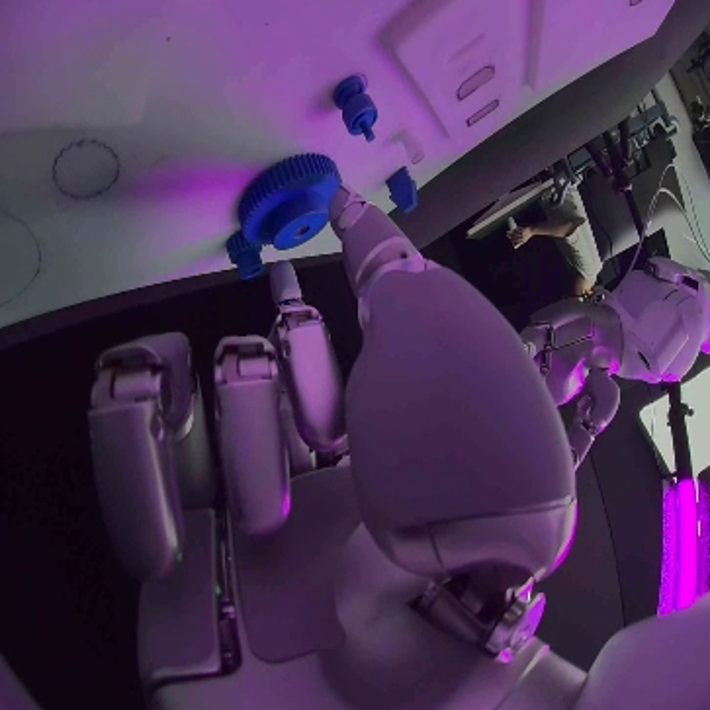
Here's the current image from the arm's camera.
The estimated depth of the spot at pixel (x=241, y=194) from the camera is 111 mm.
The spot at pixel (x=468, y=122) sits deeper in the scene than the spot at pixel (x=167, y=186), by 63 mm.
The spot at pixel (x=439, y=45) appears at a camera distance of 71 mm.
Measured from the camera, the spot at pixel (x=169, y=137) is 60 mm away.
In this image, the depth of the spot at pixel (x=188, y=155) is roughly 72 mm.
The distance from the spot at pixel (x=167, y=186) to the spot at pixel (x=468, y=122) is 181 mm.
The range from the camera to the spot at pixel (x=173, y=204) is 89 mm.
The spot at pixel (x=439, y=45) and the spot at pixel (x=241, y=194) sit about 104 mm from each other.
